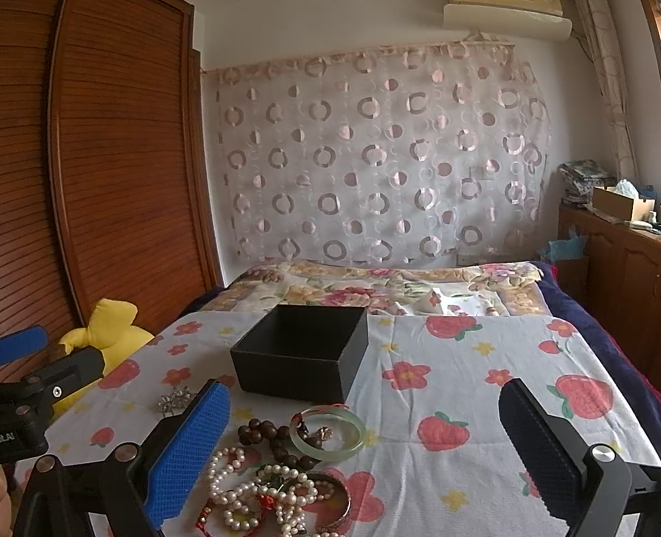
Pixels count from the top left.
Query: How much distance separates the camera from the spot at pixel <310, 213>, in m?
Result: approx. 2.25 meters
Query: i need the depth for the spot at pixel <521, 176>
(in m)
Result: approx. 1.84 meters
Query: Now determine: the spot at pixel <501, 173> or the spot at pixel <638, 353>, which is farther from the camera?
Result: the spot at pixel <501, 173>
